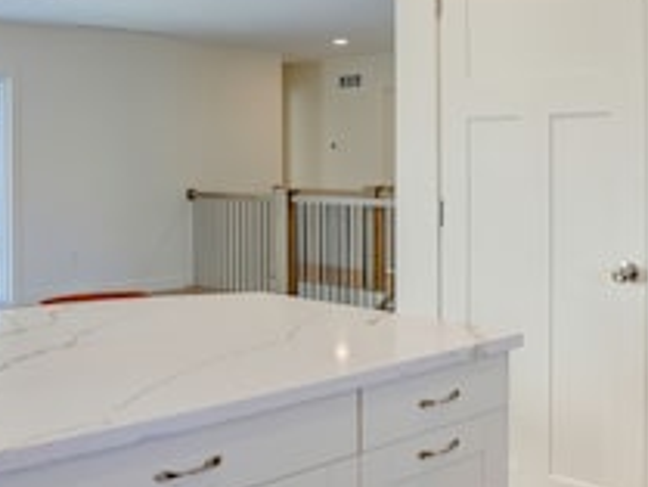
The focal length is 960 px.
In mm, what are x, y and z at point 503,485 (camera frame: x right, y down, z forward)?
(392, 531, 2221)

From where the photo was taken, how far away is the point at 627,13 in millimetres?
2891

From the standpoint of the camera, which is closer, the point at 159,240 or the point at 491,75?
the point at 491,75

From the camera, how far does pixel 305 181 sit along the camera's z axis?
1152cm

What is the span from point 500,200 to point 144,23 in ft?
17.4

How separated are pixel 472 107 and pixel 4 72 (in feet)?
18.0

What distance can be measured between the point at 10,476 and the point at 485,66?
2.34m

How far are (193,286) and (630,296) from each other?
255 inches

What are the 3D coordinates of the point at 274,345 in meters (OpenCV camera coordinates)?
(-0.11, 0.21, 2.07)

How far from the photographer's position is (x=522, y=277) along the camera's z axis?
3241 millimetres

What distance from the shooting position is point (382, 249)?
7.09 m

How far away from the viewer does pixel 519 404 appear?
10.9ft

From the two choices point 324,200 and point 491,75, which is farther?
point 324,200

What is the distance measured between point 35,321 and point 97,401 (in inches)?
34.1

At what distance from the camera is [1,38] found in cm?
761

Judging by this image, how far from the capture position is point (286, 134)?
11489 millimetres

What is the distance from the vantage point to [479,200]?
3319 mm

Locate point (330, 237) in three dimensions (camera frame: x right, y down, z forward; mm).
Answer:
(28, -66, 7622)

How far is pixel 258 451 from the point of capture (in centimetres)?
168

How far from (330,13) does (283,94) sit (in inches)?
136
